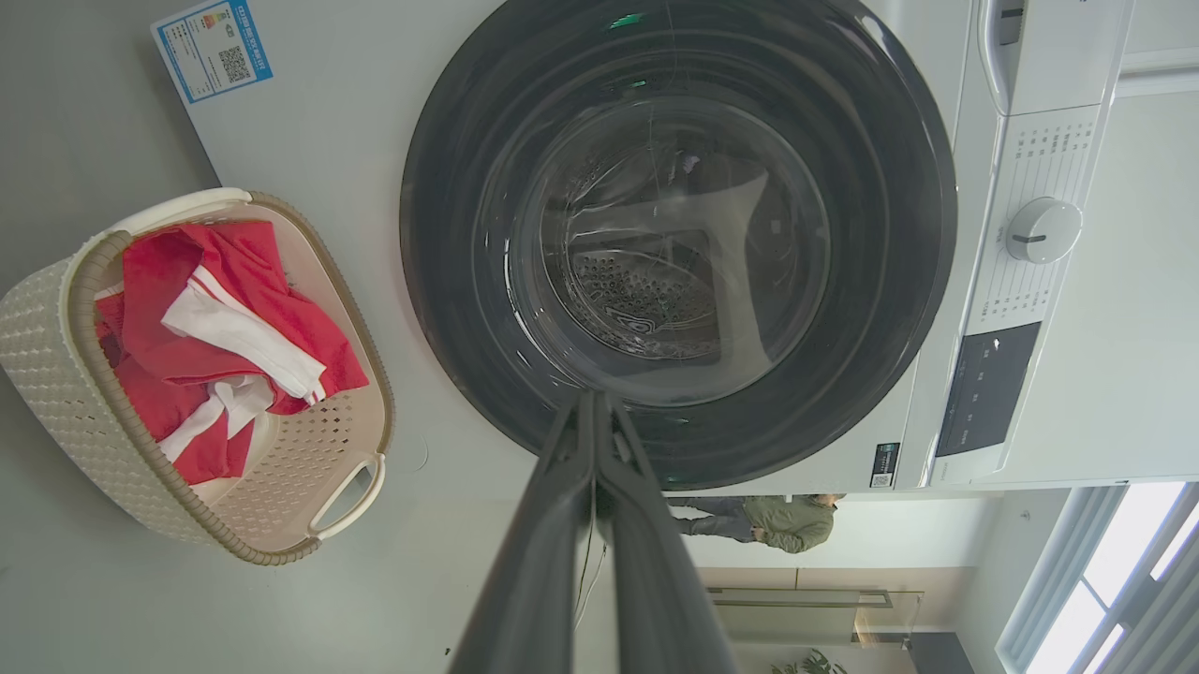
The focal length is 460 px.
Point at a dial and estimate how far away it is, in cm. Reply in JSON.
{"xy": [1046, 223], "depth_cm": 29.5}
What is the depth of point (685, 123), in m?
0.32
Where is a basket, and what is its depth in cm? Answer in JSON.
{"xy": [256, 513], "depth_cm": 36.6}
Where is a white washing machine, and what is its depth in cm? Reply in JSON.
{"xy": [305, 76], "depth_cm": 29.9}
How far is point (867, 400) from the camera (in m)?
0.36
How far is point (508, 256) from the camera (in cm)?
37.5
